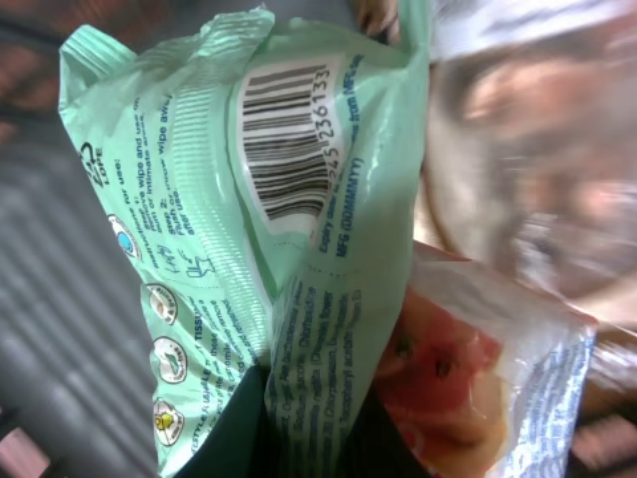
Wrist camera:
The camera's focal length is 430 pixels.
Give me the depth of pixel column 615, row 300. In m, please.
About 0.144 metres from the camera.
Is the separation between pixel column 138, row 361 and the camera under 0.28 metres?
yes
